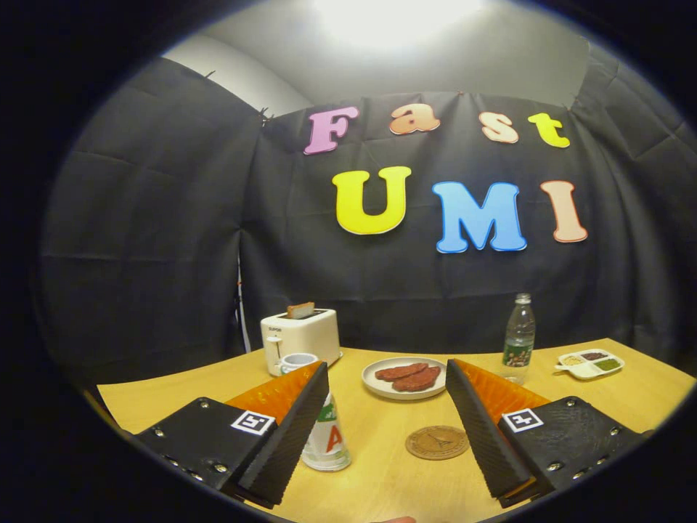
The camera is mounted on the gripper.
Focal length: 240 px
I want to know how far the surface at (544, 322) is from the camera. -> Estimated at 598 mm.
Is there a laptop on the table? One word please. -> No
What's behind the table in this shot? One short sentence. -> Black cloth hangs behind it with big colourful letters on it.
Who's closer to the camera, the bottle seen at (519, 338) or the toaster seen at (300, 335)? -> The bottle is closest.
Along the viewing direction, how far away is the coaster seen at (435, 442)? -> I'd say 193 mm.
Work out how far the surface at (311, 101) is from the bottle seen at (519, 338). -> Close to 1712 mm.
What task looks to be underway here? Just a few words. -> Handling breakfast items with a gripper
